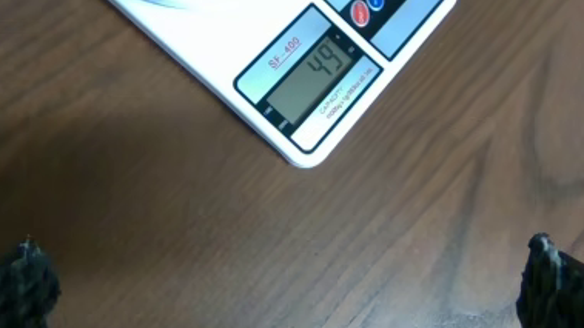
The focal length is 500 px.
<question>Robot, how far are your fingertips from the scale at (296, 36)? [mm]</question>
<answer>about 190 mm</answer>
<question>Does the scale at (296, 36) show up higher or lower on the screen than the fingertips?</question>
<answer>higher</answer>
